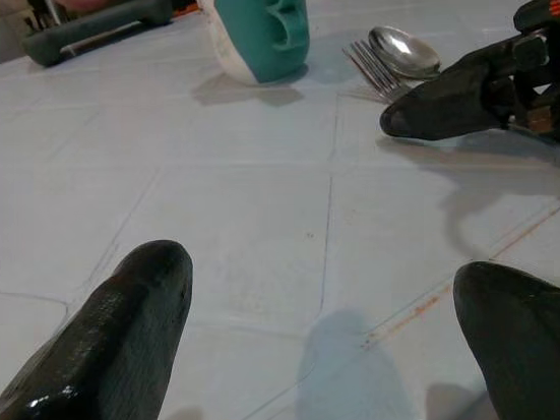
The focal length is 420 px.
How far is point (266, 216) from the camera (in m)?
0.203
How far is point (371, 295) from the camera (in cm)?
15.5
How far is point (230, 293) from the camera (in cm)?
16.8
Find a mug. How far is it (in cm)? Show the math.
Pixel: (258, 37)
Opposite edges: (212, 42), (309, 42)
Span in the image = 309 - 212 = 97 px
True span ≈ 7.5 cm
Distance = focal length × true span / span in the image = 420 × 7.5 / 97 = 32.5 cm
